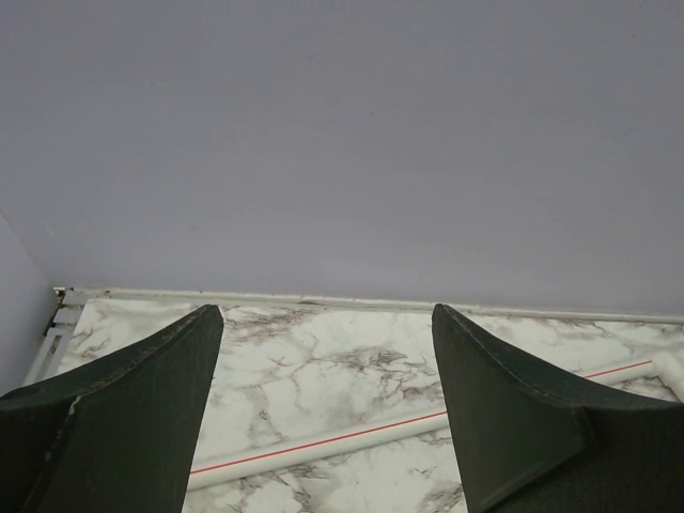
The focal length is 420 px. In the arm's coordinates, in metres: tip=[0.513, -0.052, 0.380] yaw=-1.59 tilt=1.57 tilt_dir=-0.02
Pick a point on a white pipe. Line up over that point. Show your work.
White pipe: pixel (252, 462)
Going straight down, the gripper lands at: (288, 506)
Error right in the picture ≈ -0.043 m
Error up in the picture ≈ 0.039 m
Picture right, in the arm's axes = (cos(yaw), sin(yaw)) = (cos(-1.59), sin(-1.59)) = (-0.019, -1.000)
Picture up, in the arm's axes = (-sin(yaw), cos(yaw)) = (1.000, -0.019)
Move = error right × picture right + error up × picture up = -0.043 × (-0.019, -1.000) + 0.039 × (1.000, -0.019) = (0.040, 0.042) m
New position = tip + move = (0.513, -0.052) + (0.040, 0.042) = (0.553, -0.010) m
Length of the move = √(0.040² + 0.042²) = 0.058 m
Lined up already (within 0.02 m)? 0.058 ≥ 0.02, so no
